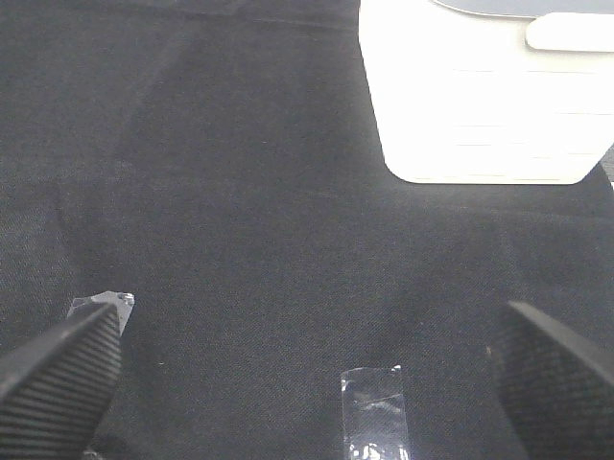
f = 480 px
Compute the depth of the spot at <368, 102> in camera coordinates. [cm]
around 50.1 cm

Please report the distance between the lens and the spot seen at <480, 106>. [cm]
around 37.8 cm

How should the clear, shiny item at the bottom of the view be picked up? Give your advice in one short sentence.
Grip it gently by its opposite sides, since it looks smooth and its see-through edges may be hard to make out.

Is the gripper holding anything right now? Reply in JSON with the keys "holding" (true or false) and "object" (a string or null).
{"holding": false, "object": null}

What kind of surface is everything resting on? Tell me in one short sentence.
Things are resting on a dark, fabric-like surface with a few faint creases.

